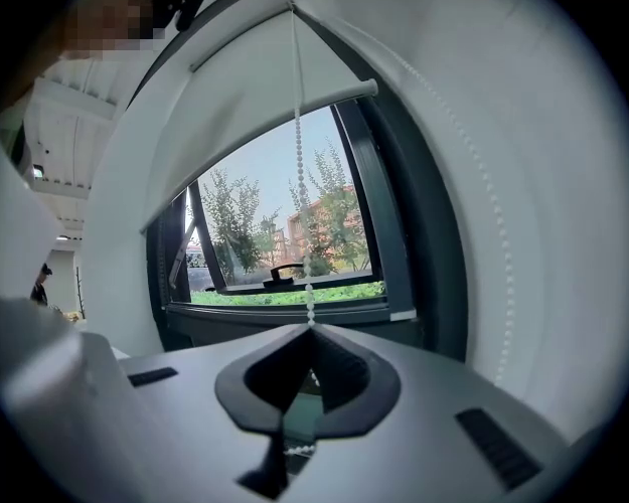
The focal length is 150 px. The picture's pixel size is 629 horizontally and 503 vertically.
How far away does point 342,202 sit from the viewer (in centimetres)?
40.1

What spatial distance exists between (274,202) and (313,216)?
5.58 inches

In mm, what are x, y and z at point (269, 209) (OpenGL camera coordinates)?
(-148, 137, -476)

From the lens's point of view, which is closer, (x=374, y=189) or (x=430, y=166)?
(x=430, y=166)

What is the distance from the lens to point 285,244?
481 mm

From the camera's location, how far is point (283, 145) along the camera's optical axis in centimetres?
41.9

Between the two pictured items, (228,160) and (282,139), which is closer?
(282,139)

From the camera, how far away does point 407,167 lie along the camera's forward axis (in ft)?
0.454

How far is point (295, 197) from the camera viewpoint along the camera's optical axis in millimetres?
442

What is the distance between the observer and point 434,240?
0.126 m

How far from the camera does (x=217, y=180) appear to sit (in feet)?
1.728

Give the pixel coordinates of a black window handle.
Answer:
(280, 276)

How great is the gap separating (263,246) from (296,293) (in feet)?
0.642

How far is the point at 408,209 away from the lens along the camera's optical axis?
0.160 m

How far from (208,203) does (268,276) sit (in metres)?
0.417

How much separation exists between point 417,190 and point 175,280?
0.719 metres

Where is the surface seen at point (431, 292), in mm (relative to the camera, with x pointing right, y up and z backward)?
(123, -43, -136)

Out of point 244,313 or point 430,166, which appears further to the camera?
point 244,313
